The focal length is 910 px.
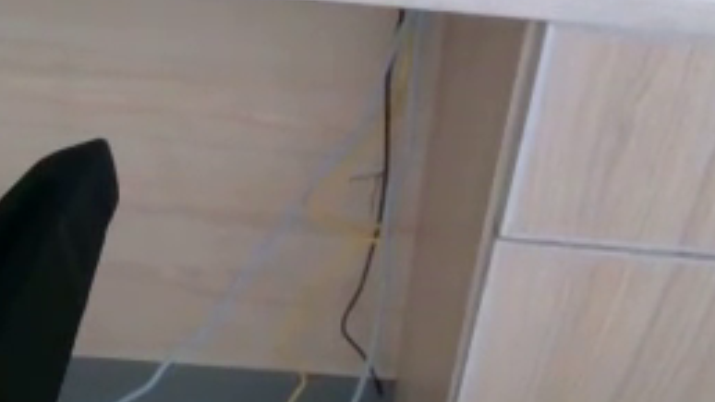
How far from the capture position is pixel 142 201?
1146mm

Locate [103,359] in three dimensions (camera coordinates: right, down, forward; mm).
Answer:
(-375, 237, 1381)

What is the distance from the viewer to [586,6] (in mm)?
357

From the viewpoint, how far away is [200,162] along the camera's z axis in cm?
108.9

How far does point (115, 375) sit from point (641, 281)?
102.7 cm

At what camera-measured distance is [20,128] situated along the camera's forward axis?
1078 millimetres

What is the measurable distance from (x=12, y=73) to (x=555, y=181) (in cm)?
76.7

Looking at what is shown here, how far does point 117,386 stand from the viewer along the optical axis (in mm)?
1336

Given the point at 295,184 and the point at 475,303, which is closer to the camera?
the point at 475,303

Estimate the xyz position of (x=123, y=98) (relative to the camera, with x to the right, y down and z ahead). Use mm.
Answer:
(-258, -116, 1032)

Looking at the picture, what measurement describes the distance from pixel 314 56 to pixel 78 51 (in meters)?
0.256

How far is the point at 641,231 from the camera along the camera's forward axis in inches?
17.71

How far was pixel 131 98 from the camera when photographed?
40.57 inches

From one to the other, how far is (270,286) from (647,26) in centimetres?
93.1

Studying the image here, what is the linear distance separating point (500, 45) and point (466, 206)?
12.9 centimetres

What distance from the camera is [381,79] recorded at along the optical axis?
3.222ft

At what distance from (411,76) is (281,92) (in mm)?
150

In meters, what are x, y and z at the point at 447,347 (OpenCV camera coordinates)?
(0.063, 0.098, 0.599)

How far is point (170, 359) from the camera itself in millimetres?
1374
